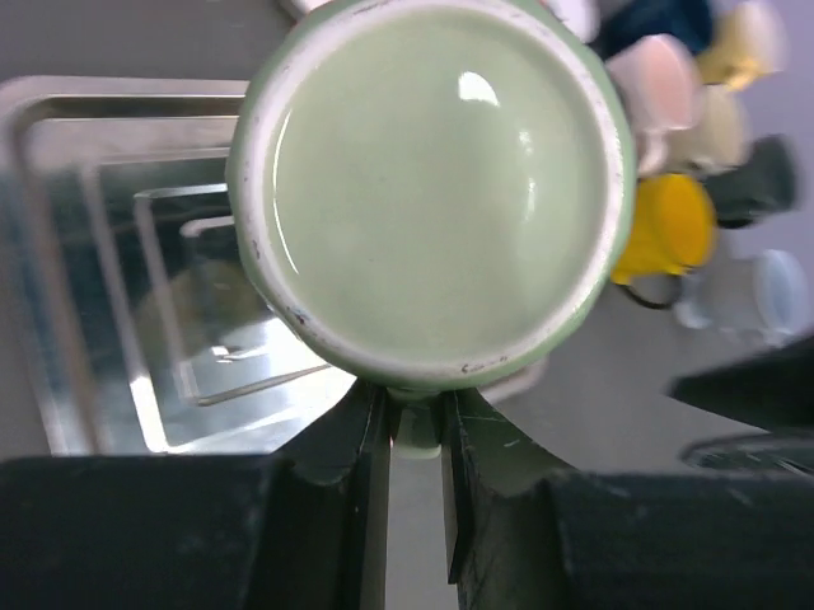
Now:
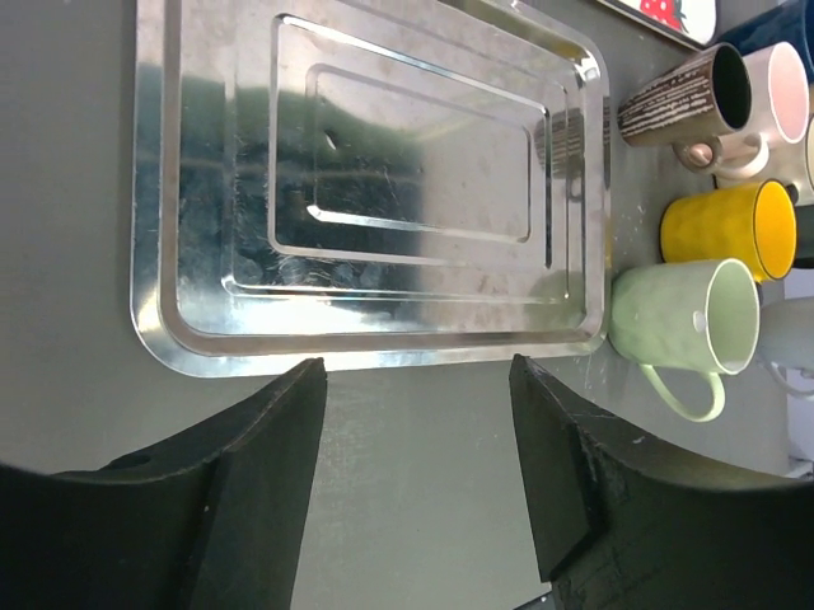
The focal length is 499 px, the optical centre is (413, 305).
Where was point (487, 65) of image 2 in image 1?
hidden
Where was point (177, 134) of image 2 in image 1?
[77, 346]
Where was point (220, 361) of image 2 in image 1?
hidden
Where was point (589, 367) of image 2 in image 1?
[535, 396]
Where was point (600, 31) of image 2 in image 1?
hidden
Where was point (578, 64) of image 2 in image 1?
hidden
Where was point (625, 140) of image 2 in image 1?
hidden
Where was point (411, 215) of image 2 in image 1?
hidden
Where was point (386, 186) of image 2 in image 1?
hidden
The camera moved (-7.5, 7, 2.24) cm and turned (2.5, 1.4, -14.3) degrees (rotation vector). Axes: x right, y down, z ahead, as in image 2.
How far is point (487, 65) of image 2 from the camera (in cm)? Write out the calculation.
In image 1: hidden, so can't triangulate
Estimated depth ≈ 35.3 cm
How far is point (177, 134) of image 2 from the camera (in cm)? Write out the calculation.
In image 1: (77, 346)
Lens distortion: small
Without the rotation = (77, 346) rotated by (-2.5, -1.4, 14.3) degrees = (56, 281)
Disparity in y = 281 - 134 = 147 px
Pixels from centre = 281 - 305 = -24 px
Depth = (focal length × move down - pixels from centre × move ahead) / disparity = (499 × 7 - (-24) × 2.24) / 147 = (3493 - (-53.76)) / 147 = 3546.76 / 147 = 24.1 cm
